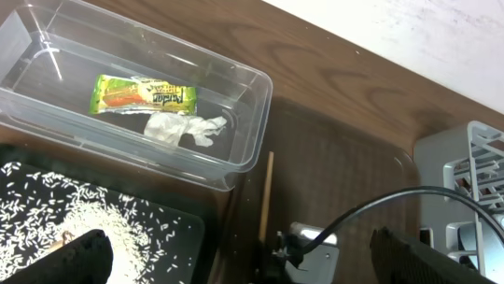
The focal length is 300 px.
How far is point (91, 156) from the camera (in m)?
0.378
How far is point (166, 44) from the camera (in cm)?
37.0
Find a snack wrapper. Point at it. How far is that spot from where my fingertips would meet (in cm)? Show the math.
Where the fingertips would meet: pixel (236, 244), depth ≈ 9.5 cm
Snack wrapper: pixel (138, 94), depth ≈ 40.9 cm
Forward = object depth − fingertip depth = 40.9 − 9.5 = 31.4 cm
Right of the fingertips ≈ -13.5 cm
Down from the fingertips ≈ -9.0 cm
Straight-line distance = √(forward² + right² + down²) = √(31.4² + (-13.5)² + (-9.0)²) = 35.3 cm
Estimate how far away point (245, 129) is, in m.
0.428
